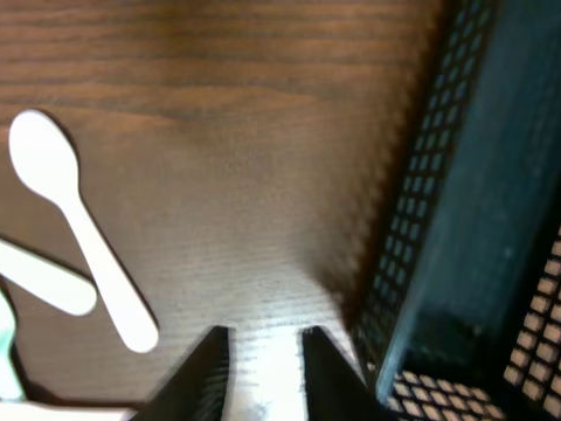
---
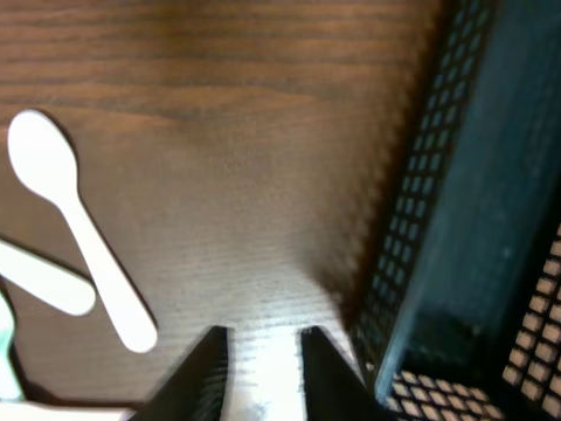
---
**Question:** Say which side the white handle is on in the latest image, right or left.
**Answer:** Left

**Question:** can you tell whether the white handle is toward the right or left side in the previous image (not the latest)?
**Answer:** Left

